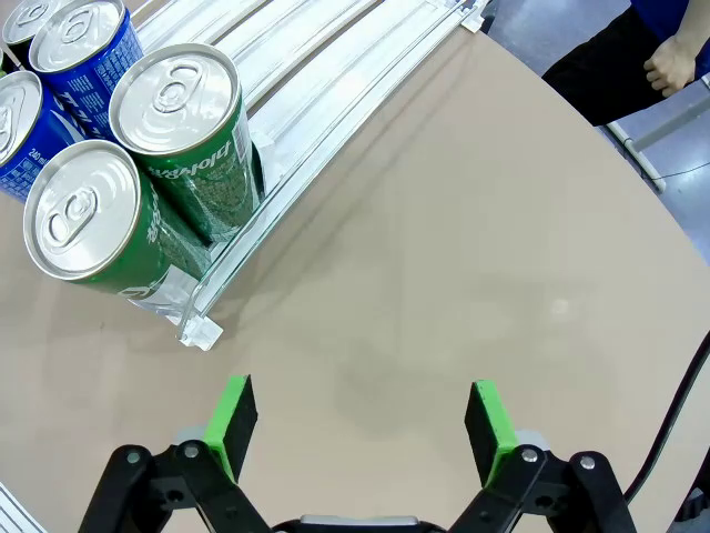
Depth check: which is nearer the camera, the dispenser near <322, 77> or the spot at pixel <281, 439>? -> It looks like the spot at pixel <281, 439> is nearer.
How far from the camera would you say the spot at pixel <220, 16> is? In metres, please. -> Maybe 0.284 m.
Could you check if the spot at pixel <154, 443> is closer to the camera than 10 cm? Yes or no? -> No
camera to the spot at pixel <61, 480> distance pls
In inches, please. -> It's 8.5 in away.
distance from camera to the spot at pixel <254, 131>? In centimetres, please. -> Depth: 26.9 cm.
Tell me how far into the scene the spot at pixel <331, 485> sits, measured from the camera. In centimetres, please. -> It's 24.7 cm away.
